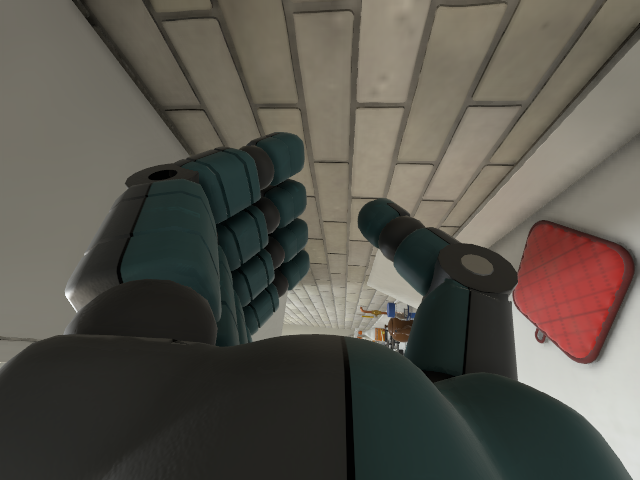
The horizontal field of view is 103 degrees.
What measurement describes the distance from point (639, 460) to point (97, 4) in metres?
0.783

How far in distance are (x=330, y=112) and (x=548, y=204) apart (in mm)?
427

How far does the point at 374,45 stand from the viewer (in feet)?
0.871

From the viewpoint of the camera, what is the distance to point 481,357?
0.250ft

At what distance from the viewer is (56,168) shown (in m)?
0.247

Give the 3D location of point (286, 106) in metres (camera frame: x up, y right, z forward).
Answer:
(0.182, -0.046, 0.345)

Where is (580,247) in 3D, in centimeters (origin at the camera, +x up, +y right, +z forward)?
(-1.1, 38.7, 37.5)

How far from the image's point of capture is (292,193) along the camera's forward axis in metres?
0.149

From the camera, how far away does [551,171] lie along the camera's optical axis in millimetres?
387

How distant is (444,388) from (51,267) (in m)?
0.348

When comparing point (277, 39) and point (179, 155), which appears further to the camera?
point (179, 155)

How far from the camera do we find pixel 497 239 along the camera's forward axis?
59.7 cm

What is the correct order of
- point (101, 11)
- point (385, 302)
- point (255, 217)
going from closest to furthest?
point (255, 217) → point (101, 11) → point (385, 302)

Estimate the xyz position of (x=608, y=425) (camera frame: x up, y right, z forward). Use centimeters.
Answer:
(-24.6, 38.2, 33.5)

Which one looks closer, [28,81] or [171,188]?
[171,188]

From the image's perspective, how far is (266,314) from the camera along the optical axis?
16.4 centimetres

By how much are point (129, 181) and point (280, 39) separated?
0.868ft

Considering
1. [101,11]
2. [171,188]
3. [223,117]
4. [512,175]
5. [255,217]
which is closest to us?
[171,188]

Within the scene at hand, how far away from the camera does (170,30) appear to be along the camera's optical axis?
271 mm

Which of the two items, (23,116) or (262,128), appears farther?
(262,128)

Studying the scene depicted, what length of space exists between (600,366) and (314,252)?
2.072ft

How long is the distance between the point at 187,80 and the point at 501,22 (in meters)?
0.352

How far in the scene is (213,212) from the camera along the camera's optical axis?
0.340 ft
